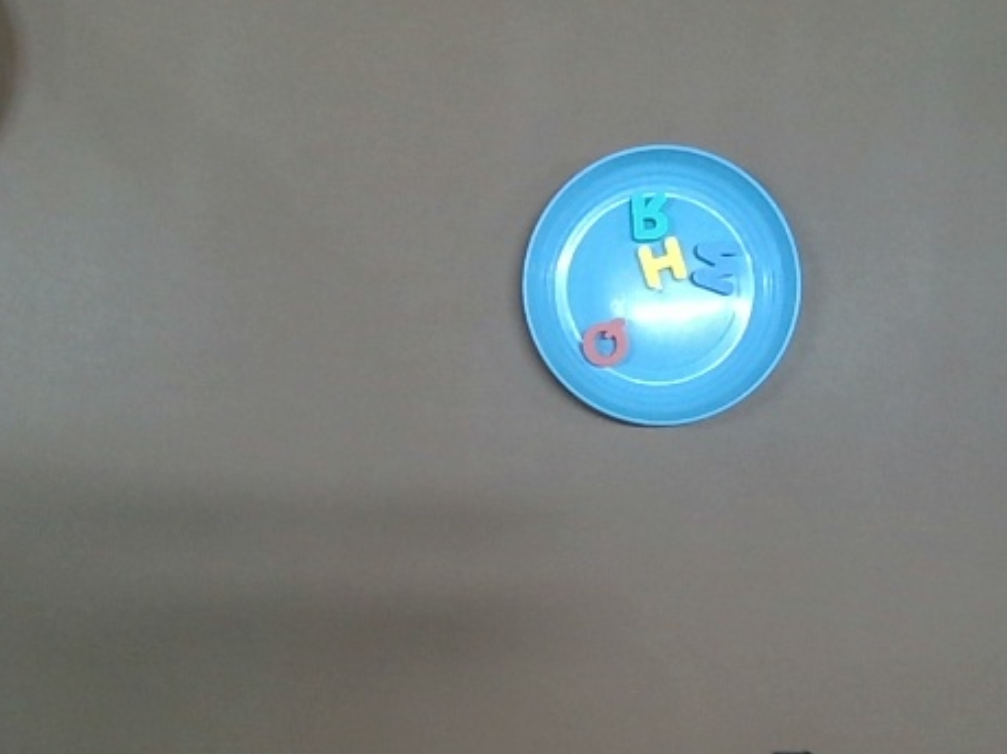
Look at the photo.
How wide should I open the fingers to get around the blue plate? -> I'd put it at 0.196 metres.
